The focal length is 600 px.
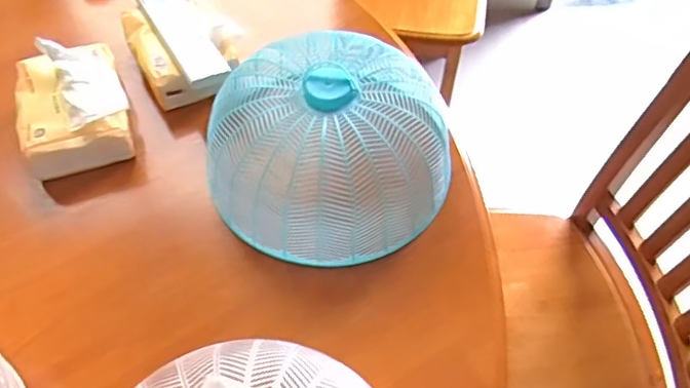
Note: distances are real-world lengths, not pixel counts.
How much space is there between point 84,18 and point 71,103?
275 millimetres

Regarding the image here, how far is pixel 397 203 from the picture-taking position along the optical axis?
0.518 metres

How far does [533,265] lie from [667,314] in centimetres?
18.1

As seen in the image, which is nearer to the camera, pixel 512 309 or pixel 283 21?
pixel 283 21

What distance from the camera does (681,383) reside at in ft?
2.440

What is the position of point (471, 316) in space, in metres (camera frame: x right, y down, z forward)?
(0.110, 0.107, 0.526)

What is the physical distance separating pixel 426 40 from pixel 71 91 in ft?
2.490

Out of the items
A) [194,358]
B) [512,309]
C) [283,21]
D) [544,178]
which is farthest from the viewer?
[544,178]

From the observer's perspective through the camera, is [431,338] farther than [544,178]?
No

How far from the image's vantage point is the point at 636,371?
2.671ft

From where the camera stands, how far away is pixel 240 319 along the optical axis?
0.529 metres

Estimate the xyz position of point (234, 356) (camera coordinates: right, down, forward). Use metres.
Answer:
(-0.075, 0.111, 0.411)

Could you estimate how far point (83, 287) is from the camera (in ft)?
1.816

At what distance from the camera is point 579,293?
86.3 centimetres

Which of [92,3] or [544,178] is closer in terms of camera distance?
[92,3]

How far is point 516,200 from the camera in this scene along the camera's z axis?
3.723ft

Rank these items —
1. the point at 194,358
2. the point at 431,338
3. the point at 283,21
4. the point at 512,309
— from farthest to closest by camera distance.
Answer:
the point at 512,309 > the point at 283,21 > the point at 431,338 > the point at 194,358

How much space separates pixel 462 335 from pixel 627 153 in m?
0.461

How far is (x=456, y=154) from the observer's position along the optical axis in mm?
619

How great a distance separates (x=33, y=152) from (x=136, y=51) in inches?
6.12

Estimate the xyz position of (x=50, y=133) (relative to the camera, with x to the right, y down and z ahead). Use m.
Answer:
(-0.275, -0.056, 0.564)

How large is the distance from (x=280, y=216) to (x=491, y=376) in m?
0.220

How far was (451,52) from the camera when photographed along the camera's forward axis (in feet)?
3.897
